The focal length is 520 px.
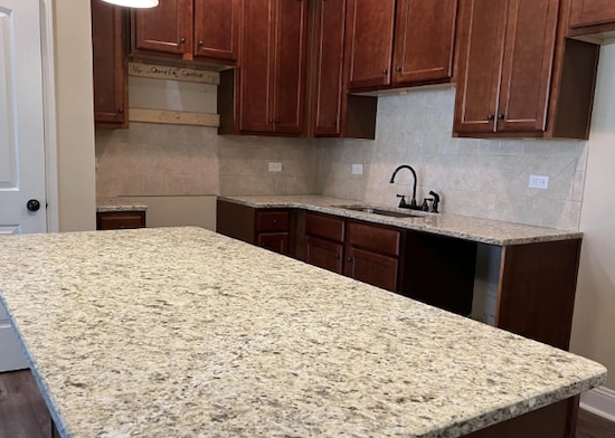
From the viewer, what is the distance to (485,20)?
2.98 metres

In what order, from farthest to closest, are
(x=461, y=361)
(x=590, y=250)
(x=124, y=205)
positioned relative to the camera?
(x=124, y=205) → (x=590, y=250) → (x=461, y=361)

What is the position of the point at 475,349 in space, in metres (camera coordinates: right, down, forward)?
(0.33, 0.25, 1.02)

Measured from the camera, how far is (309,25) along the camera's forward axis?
4263mm

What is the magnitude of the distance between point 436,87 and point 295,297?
2.60 metres

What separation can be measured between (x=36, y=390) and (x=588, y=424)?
292 cm

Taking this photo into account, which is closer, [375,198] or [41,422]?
[41,422]

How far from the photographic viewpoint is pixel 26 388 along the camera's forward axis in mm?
2785

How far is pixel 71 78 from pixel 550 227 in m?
2.90

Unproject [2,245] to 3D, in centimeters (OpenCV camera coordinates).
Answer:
(-108, 9, 181)

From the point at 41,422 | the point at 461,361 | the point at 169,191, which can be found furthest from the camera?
the point at 169,191

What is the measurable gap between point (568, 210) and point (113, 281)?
253cm

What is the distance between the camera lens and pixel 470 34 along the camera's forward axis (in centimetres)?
307

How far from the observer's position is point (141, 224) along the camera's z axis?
3409 millimetres

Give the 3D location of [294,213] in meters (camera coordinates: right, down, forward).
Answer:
(-0.10, -0.04, 4.05)

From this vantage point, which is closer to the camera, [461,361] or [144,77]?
[461,361]

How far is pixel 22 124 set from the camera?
2836mm

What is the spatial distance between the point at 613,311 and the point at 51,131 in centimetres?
323

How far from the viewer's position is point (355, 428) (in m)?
0.69

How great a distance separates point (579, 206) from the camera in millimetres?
2896

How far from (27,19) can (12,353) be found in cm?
190

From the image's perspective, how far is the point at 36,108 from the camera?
9.38 ft

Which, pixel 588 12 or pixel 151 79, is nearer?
pixel 588 12
